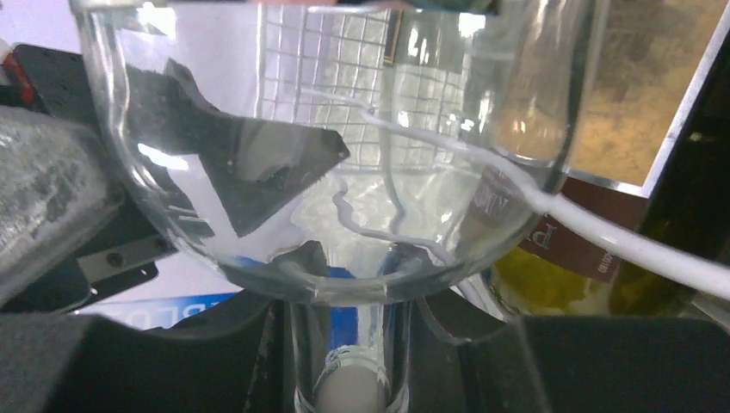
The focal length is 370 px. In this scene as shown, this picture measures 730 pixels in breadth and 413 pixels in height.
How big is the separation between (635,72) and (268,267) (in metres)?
0.098

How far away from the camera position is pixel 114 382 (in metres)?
0.038

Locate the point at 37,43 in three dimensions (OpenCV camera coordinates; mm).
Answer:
(-414, -200, 458)

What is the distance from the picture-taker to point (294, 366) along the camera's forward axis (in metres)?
0.105

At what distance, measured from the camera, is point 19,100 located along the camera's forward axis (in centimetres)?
13.4

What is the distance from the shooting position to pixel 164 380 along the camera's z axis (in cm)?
4.7

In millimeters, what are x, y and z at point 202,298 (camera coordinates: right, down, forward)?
(-177, 98, 390)

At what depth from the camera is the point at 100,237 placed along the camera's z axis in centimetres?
13.7

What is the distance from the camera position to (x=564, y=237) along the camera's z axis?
10.8 centimetres

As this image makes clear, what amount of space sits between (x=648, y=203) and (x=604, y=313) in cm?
3.9

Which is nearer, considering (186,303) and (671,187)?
(671,187)

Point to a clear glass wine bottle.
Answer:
(344, 172)

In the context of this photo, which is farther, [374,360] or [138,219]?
[138,219]

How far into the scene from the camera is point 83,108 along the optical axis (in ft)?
0.479

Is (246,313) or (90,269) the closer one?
(246,313)

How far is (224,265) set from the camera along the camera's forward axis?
7.5cm

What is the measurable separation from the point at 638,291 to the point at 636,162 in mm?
40

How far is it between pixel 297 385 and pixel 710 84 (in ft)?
0.426

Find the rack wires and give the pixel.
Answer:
[603,232]
